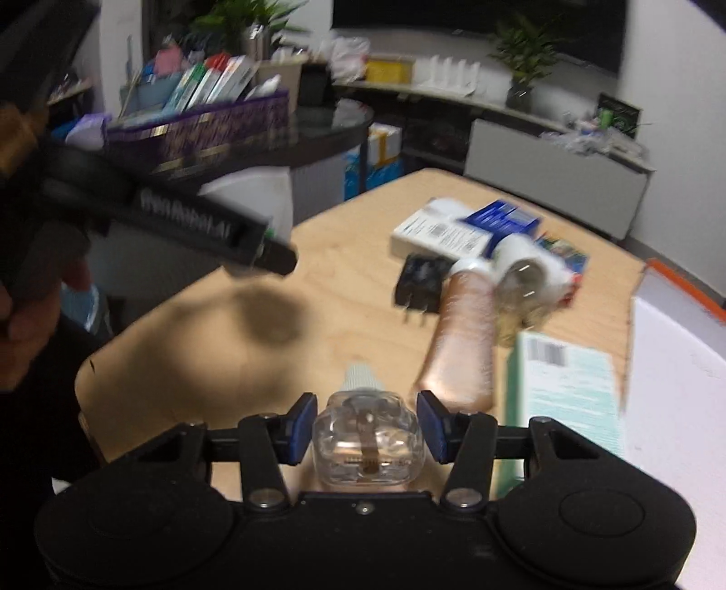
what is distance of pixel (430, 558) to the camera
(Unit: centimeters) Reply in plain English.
Measured from the camera, pixel (430, 558) is 4.2 cm away.
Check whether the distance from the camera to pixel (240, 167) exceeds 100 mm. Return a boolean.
True
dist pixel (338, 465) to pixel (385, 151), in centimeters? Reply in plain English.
The 3D distance between pixel (338, 465) and pixel (385, 151) comes to 125.8 cm.
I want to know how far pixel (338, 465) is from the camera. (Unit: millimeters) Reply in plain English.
The distance between the lens and pixel (338, 465) is 106 mm.
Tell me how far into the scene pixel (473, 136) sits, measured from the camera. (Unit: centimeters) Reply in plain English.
The distance between the lens and pixel (473, 136) is 97.4 cm.
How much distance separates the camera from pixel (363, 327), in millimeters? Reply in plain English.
The z-distance from the camera to pixel (363, 327) is 236 mm.
